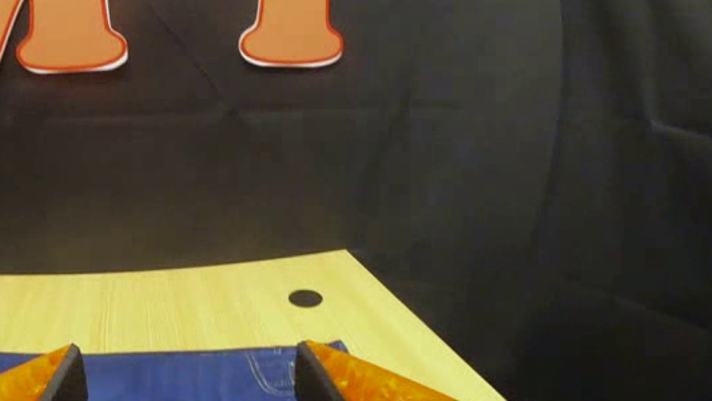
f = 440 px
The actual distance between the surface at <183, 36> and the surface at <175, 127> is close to 12.5 centimeters.
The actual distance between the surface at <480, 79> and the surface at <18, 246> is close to 73.7 centimeters.
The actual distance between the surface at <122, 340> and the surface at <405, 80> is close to 54.5 centimeters.
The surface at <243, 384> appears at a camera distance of 40.0 centimeters.
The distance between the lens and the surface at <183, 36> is 41.9 centimeters.
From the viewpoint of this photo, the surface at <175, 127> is 46.6 centimeters away.
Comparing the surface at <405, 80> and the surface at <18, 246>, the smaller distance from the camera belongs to the surface at <18, 246>.
